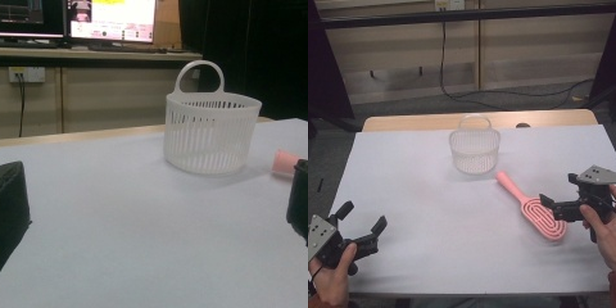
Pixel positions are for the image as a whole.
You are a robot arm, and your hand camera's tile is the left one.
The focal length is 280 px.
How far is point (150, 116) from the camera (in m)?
1.776
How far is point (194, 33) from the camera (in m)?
2.009
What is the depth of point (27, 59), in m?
1.318
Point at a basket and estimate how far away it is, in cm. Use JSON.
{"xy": [207, 131], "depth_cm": 34.8}
